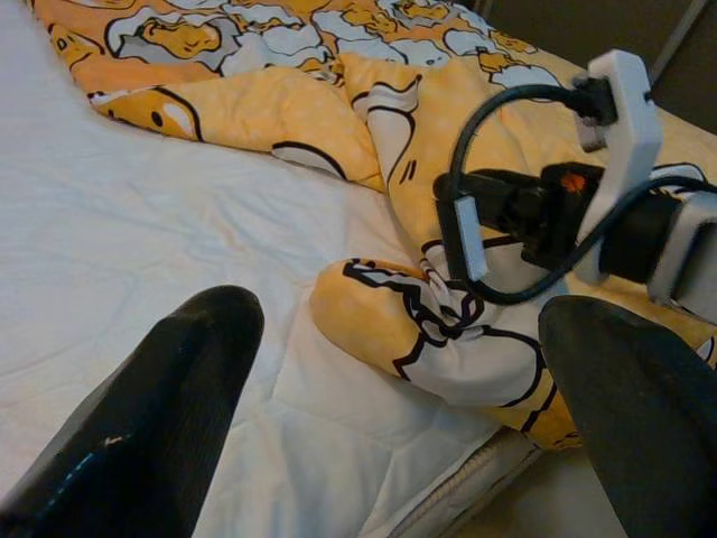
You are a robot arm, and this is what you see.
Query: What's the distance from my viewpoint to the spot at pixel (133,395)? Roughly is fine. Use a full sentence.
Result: The spot at pixel (133,395) has a depth from the camera of 6 cm.
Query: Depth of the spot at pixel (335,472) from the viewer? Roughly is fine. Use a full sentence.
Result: The estimated depth of the spot at pixel (335,472) from the camera is 28 cm.
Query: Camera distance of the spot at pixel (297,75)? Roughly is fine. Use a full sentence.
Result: Looking through the camera, the spot at pixel (297,75) is about 52 cm away.
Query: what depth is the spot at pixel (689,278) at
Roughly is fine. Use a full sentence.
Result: The depth at the spot at pixel (689,278) is 21 cm.
